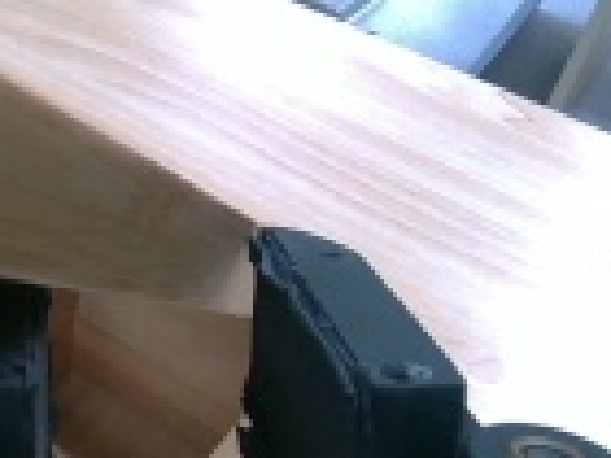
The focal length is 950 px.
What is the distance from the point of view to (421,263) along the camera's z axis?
0.391m

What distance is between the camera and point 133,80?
1.464ft

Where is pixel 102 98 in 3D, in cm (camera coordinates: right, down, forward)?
(-9.3, -6.0, 43.0)

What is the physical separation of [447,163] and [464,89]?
69 mm

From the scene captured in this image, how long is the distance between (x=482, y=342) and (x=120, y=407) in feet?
0.474

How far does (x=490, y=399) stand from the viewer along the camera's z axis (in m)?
0.344

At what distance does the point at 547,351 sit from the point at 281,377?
290 mm

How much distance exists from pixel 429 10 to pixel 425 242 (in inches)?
68.71

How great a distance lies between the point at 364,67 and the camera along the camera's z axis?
0.501m

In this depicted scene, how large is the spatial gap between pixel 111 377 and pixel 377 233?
15.6 centimetres

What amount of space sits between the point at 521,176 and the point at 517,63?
1498mm

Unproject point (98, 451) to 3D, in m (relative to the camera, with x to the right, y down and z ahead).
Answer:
(-0.062, 0.068, 0.281)

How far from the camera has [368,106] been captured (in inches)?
18.59

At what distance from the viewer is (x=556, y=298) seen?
393mm

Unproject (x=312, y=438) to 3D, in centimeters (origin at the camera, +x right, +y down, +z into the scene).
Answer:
(0.0, 1.9, 8.6)

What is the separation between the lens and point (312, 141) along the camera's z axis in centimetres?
43.8

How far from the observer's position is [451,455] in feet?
0.259

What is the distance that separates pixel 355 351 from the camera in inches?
3.19
